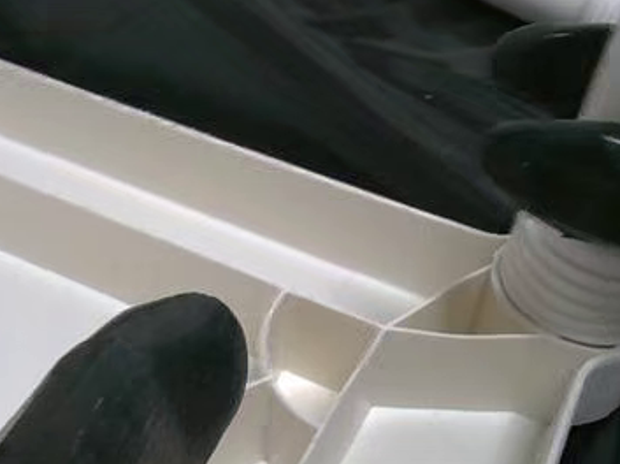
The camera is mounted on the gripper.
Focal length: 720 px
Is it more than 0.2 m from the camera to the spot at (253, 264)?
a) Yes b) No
a
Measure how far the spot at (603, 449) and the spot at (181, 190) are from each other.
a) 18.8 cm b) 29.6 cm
a
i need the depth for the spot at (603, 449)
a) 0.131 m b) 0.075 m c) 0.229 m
c
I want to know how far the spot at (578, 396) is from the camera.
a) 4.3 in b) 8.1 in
b
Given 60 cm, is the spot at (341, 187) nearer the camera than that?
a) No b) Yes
b
